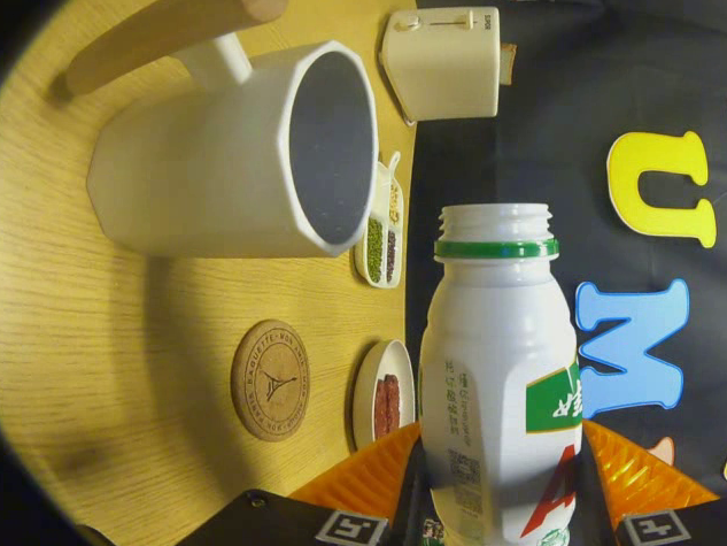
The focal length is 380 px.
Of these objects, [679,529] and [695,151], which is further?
[695,151]

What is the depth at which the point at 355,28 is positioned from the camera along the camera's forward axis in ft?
1.179

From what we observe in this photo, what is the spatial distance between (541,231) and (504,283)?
0.020m

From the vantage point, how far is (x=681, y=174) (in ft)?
1.810

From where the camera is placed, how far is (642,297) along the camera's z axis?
0.598 metres

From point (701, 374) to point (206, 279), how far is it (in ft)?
2.976

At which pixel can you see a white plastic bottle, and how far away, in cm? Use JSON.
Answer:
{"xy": [500, 366], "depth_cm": 8.8}

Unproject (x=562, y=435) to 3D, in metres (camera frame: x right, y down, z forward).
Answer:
(0.054, 0.056, 0.089)

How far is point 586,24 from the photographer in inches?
22.73

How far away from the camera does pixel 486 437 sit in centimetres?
9.0

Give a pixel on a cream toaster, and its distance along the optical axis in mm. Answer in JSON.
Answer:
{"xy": [441, 61], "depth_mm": 406}

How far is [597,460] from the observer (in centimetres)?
8.7

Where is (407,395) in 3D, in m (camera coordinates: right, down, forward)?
(0.051, 0.195, 0.501)

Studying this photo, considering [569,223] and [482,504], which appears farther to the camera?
[569,223]

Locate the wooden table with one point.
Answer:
(86,332)

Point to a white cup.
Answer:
(236, 153)

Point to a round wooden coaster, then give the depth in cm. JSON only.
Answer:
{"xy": [270, 378], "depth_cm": 24.9}

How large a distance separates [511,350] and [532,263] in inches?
1.05

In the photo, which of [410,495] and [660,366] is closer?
[410,495]

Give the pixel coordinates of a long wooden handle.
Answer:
[178,21]

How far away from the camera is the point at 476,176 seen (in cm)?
70.9

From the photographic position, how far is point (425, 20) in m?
0.381

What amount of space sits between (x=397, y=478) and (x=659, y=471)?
8.0 cm
